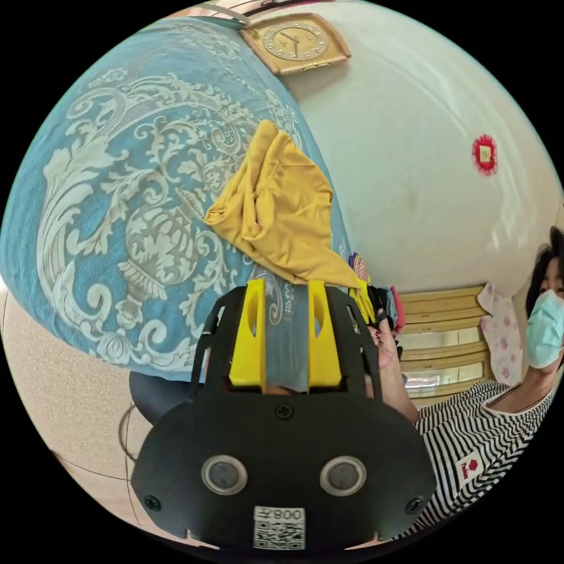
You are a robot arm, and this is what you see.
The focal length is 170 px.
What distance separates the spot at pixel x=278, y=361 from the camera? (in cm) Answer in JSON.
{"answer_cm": 34.1}

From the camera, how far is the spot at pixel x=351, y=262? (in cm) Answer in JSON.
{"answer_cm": 145.0}

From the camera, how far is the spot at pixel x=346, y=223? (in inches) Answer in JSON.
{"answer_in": 56.7}

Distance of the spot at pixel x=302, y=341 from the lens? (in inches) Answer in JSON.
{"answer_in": 18.0}

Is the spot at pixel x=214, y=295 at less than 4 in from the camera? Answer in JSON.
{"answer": false}

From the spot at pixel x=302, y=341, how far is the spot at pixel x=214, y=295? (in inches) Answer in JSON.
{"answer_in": 12.5}

